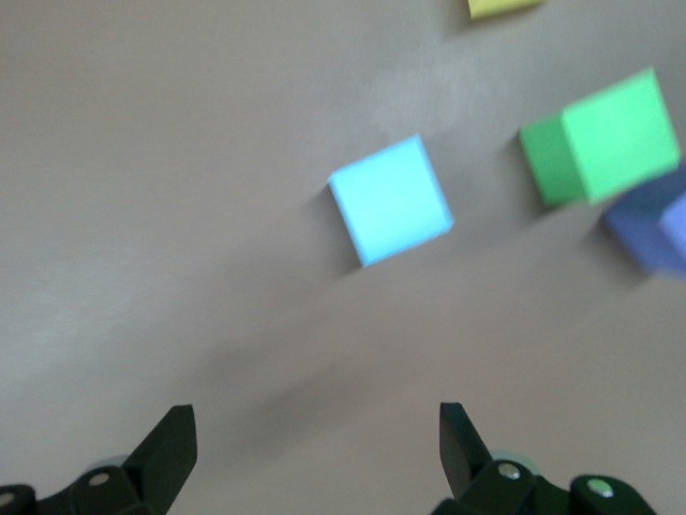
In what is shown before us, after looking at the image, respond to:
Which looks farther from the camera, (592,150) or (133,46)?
(133,46)

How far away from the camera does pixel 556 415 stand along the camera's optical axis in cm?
34.0

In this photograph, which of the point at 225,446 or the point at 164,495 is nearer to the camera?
the point at 164,495

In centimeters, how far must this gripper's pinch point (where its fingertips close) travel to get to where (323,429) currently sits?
18.9

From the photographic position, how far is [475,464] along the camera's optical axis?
4.47 inches

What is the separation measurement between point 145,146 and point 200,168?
0.142 feet

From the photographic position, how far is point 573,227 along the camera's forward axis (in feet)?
1.054

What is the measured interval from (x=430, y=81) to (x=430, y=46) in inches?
0.94

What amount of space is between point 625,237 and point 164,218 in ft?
1.141

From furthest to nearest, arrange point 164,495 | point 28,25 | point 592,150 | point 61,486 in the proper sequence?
point 61,486
point 28,25
point 592,150
point 164,495

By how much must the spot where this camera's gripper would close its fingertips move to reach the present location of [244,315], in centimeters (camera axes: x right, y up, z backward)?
(-6.7, 1.6, -15.7)

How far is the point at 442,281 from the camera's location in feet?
1.058

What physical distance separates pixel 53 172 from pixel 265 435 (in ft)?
0.844

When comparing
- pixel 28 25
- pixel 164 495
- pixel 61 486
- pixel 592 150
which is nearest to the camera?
pixel 164 495

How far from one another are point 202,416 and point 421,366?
0.181 m

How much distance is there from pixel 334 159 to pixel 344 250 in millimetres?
68

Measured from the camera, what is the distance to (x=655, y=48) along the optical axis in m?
0.305

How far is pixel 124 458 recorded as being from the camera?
33.2 cm

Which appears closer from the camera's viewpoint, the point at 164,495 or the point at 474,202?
the point at 164,495

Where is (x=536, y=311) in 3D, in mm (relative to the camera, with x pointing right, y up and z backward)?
(152, -42, -328)

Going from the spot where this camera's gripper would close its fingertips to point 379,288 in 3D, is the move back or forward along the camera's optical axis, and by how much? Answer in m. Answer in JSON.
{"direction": "forward", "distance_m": 0.158}

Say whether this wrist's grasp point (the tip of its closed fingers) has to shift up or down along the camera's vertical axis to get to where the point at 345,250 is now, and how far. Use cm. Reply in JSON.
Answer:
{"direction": "up", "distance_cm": 6.6}

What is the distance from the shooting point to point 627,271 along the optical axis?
32.7 cm

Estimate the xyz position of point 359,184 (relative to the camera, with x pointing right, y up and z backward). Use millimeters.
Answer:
(8, 45, -250)

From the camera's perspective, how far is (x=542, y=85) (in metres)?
0.306

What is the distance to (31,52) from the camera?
0.291 meters

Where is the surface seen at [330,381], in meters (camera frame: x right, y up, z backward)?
(-0.012, -0.097, -0.331)
